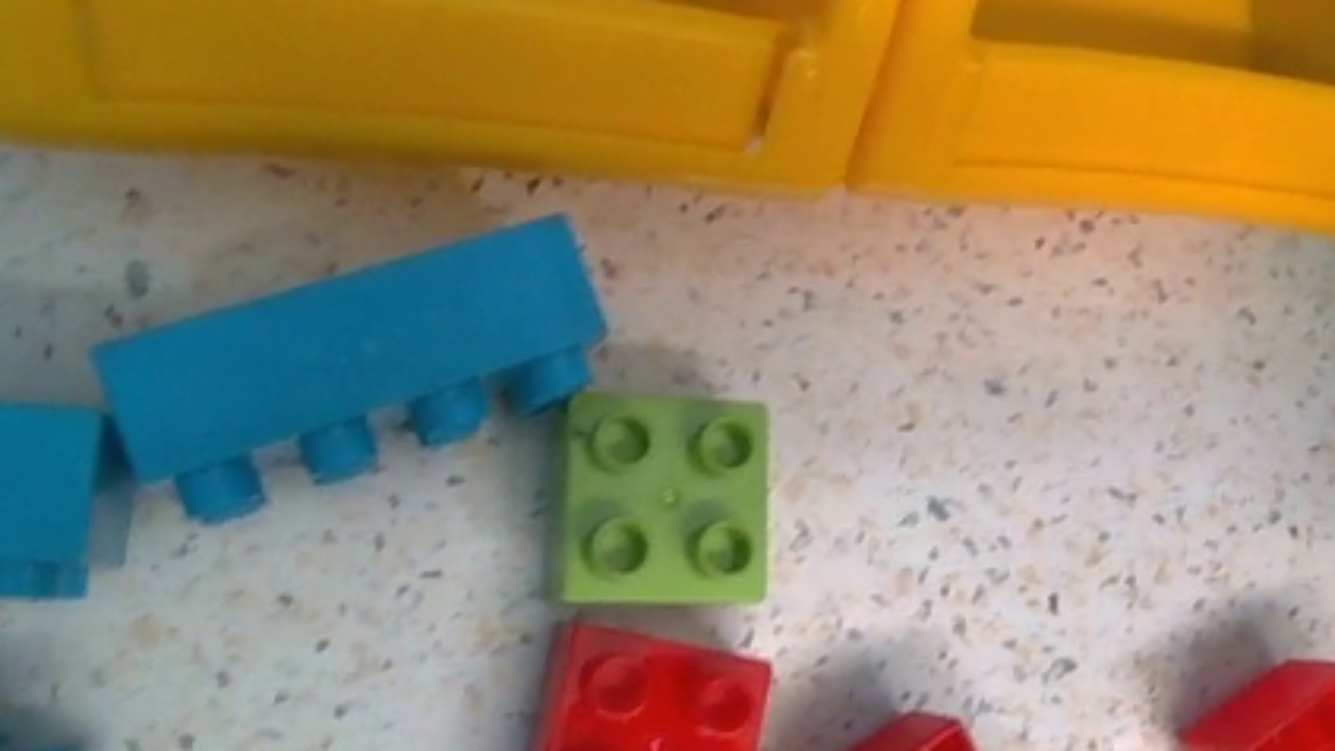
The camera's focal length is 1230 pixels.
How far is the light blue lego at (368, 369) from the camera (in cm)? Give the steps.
Actual size ≈ 6.3 cm
Edges: (124, 444), (594, 300)
Apparent size = √((594 − 124)² + (444 − 300)²) = 492 px
Depth = focal length × actual size / apparent size = 1230 × 6.3 / 492 = 15.8 cm
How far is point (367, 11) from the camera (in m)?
0.163
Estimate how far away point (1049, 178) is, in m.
0.209
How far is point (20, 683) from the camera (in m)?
0.170
